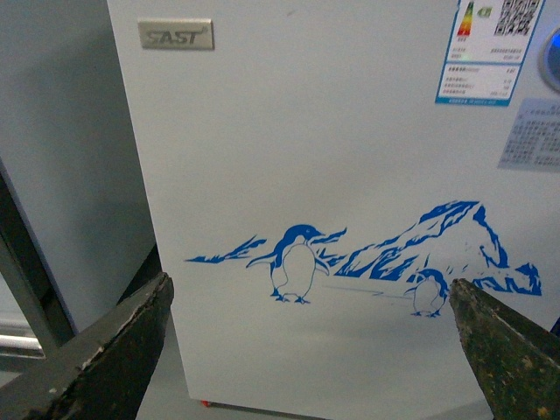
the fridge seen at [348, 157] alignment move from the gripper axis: 6 cm right, 6 cm down.
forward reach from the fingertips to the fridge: 26 cm.
